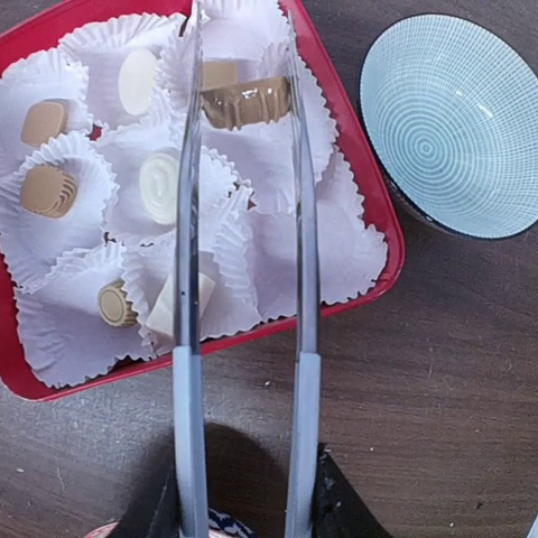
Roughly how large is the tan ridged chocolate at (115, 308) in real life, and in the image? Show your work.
Physical size ≈ 2.3 cm
Edge pixels: (107, 285), (123, 327)
Size in the image = √((123 − 107)² + (327 − 285)²) = 45 px
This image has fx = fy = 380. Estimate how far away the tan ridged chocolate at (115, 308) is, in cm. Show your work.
Distance = focal length × physical size / size in the image = 380 × 2.3 / 45 = 19.4 cm
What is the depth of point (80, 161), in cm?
18.5
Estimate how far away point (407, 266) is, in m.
0.20
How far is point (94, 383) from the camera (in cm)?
15.4
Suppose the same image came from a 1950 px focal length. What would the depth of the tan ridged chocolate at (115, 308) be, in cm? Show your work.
Distance = focal length × physical size / size in the image = 1950 × 2.3 / 45 = 99.7 cm
